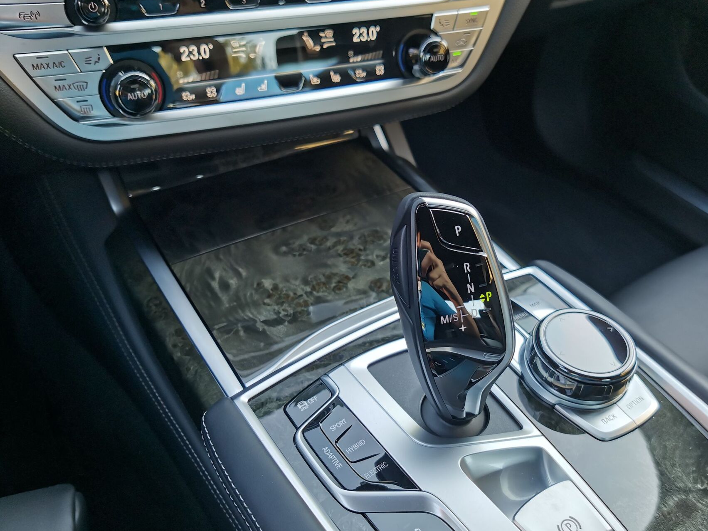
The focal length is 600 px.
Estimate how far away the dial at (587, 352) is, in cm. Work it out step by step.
Endpoints: (524, 358), (636, 358)
Actual size: about 5.9 cm
Size in the image = 636 - 524 = 112 px
Distance from the camera = focal length * actual size / size in the image = 600 * 5.9 / 112 = 31.6 cm
